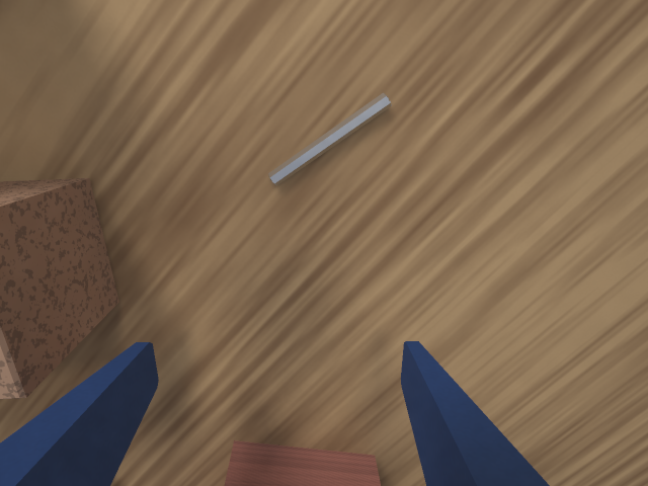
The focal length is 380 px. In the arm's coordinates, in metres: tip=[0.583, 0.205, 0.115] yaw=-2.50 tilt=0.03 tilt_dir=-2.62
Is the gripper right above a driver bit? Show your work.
Driver bit: at (330, 139)
Going straight down, the gripper lands at: (286, 298)
Gap right in the image: about 0.015 m
Gap up in the image: about 0.055 m
Image right, in the arm's axes = (cos(yaw), sin(yaw)) = (cos(-2.50), sin(-2.50)) = (-0.801, -0.598)
Image up, in the arm's axes = (-sin(yaw), cos(yaw)) = (0.598, -0.801)
Move = gap right * image right + gap up * image up = 0.015 * (-0.801, -0.598) + 0.055 * (0.598, -0.801) = (0.021, -0.053) m
Goal = tip + move = (0.583, 0.205) + (0.021, -0.053) = (0.604, 0.152) m
Distance to move = sqrt(0.021^2 + (-0.053)^2) = 0.057 m
Lined up (within 0.02 m)? 0.057 >= 0.02, so no
